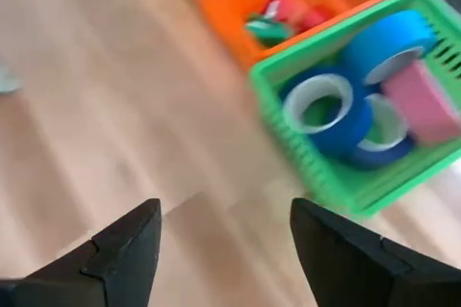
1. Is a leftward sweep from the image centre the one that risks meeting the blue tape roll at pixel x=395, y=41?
No
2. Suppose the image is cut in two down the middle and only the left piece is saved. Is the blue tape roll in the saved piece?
No
